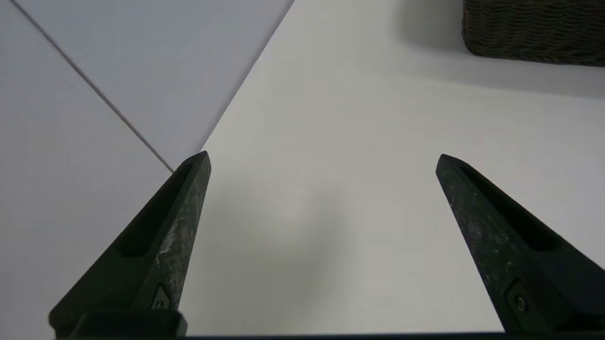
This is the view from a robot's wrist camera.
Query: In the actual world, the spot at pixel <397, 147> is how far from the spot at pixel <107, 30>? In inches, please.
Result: 10.1
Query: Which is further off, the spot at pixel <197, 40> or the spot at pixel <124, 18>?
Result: spot at pixel <197, 40>
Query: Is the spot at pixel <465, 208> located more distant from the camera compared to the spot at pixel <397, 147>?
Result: No
